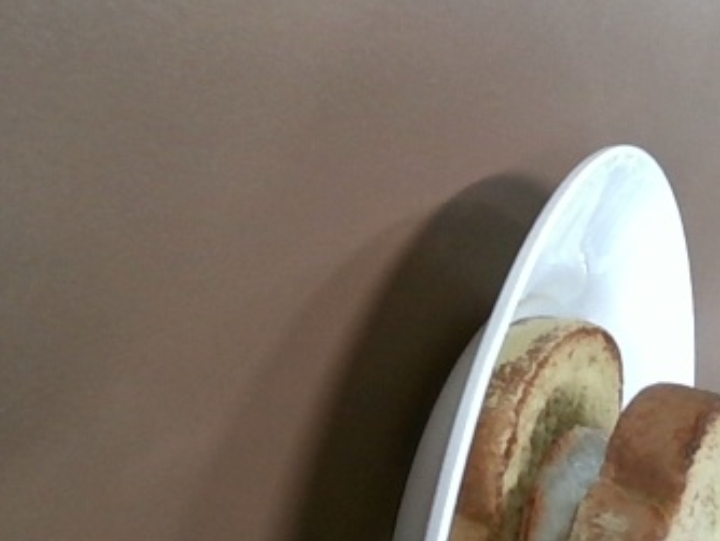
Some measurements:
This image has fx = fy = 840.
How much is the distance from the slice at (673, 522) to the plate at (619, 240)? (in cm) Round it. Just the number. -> 10
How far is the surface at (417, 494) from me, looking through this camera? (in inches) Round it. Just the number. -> 6
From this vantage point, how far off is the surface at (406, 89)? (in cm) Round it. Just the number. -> 17
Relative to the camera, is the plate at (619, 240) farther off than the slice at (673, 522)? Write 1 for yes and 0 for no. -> 1
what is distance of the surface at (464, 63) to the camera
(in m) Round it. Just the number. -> 0.19
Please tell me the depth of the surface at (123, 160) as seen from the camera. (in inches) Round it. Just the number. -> 4
